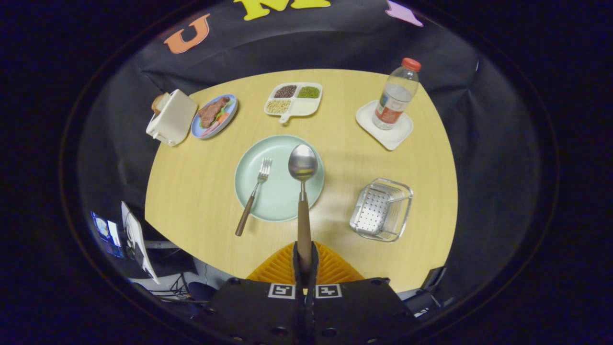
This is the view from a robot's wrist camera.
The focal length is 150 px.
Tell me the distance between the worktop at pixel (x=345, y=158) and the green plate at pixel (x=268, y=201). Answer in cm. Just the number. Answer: 19.9
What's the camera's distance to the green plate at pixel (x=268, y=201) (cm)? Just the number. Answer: 32.0
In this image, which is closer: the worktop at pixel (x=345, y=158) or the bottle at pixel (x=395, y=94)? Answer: bottle
